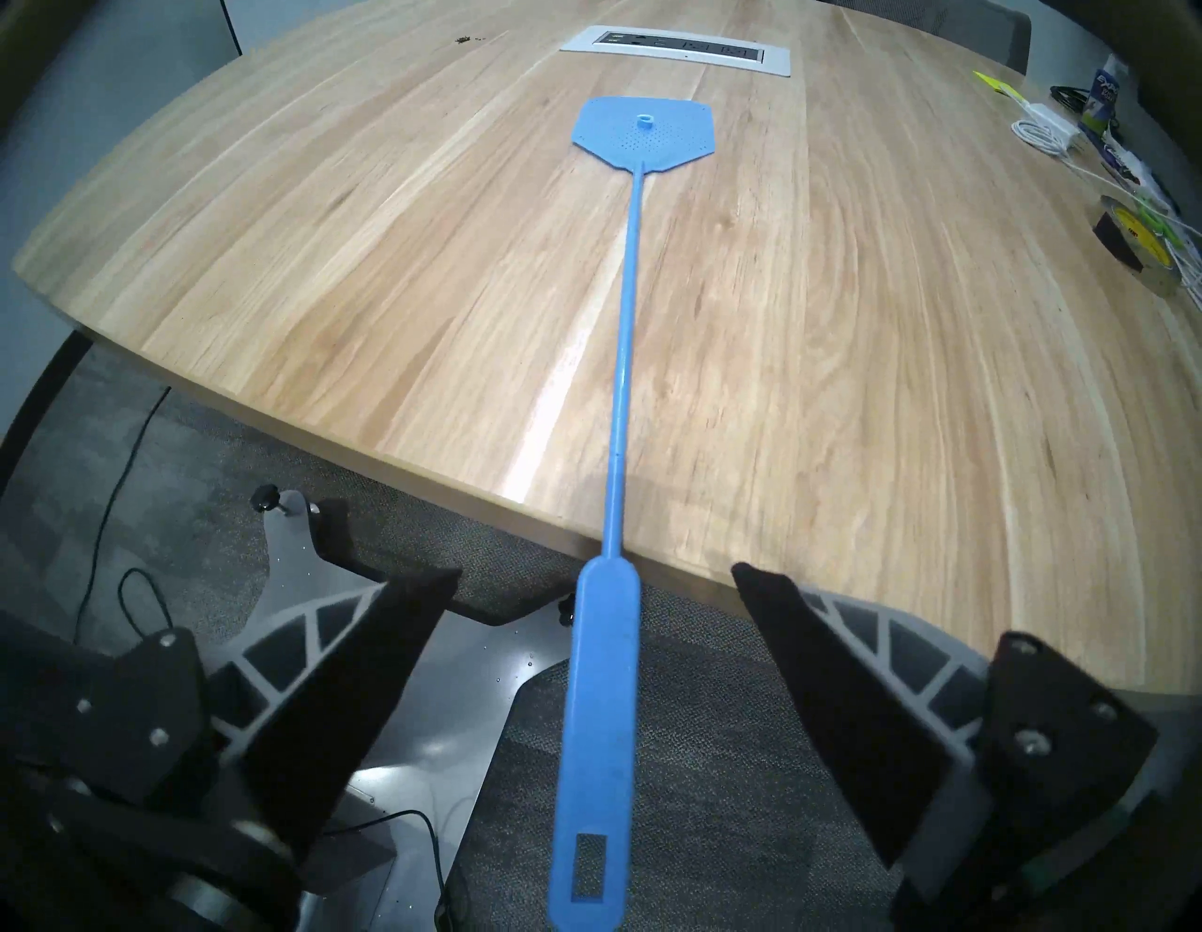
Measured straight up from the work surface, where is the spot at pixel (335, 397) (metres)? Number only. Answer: 0.000
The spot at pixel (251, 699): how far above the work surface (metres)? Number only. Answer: 0.090
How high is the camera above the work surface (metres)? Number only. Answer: 0.159
